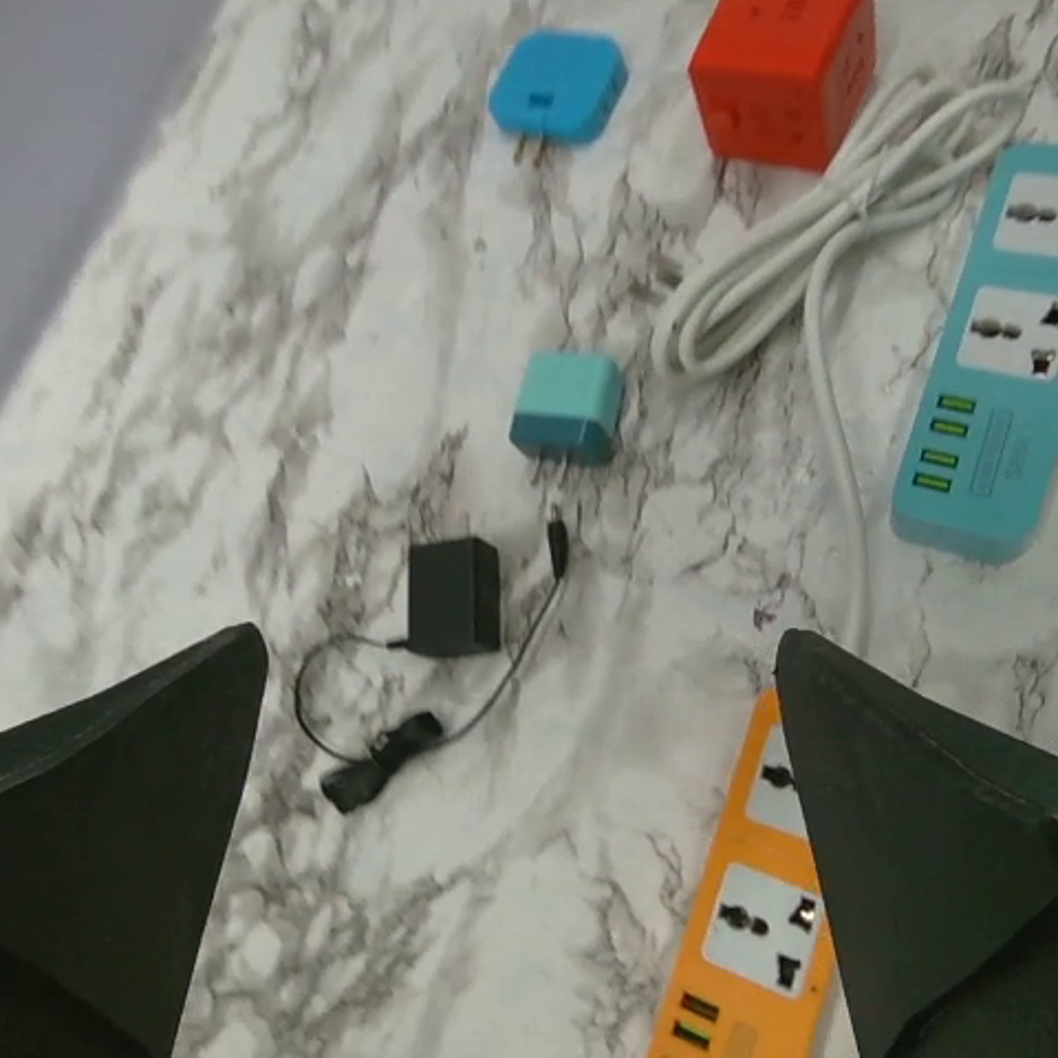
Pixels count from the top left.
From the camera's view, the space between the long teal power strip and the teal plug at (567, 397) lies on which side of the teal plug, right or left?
right

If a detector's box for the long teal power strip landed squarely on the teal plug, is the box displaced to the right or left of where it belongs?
left

